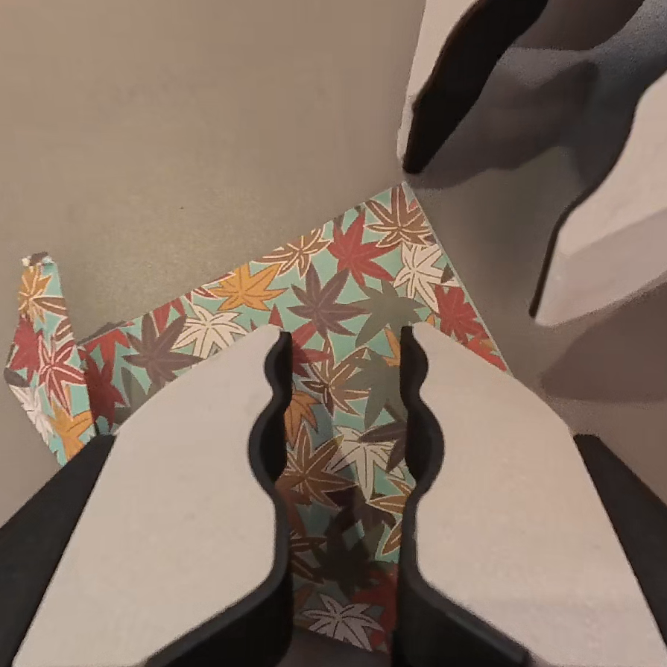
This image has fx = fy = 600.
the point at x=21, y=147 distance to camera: 0.164 m
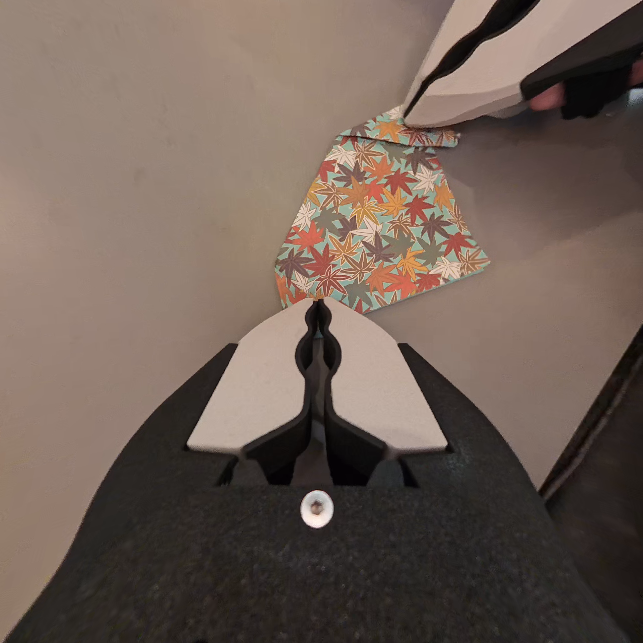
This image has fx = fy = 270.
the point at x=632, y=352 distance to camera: 0.154 m
